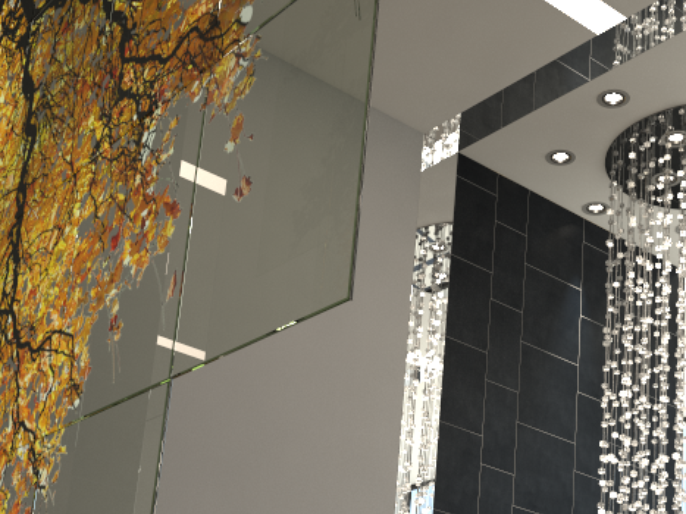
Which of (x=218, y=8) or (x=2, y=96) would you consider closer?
(x=218, y=8)

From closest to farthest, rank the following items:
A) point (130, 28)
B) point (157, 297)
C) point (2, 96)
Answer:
1. point (157, 297)
2. point (130, 28)
3. point (2, 96)

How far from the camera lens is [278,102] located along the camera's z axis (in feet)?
6.52

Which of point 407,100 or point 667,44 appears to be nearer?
point 667,44

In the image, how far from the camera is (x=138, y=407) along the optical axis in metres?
2.03

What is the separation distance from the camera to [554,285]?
8725mm

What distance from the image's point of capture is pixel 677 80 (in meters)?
7.62

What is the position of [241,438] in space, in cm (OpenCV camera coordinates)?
(-54, 97, 672)

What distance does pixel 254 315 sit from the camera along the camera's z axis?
1833mm

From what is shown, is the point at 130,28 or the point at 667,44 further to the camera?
the point at 667,44

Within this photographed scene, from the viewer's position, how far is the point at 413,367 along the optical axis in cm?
767

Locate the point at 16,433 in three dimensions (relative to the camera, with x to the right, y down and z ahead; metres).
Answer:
(-0.63, 0.34, 2.42)

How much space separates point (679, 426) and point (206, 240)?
556 cm

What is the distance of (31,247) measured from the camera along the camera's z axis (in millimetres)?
2666

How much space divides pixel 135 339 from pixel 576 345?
687 cm

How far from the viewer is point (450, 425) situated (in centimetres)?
772

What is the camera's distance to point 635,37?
7.31 m

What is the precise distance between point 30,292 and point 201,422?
13.4 feet

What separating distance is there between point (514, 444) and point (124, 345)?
242 inches

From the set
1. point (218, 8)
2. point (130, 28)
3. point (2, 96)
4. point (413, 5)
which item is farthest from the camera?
point (413, 5)

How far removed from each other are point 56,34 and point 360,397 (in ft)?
15.2

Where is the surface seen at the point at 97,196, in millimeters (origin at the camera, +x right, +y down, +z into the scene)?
(-467, -111, 2458)

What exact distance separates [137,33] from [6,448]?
2.76ft
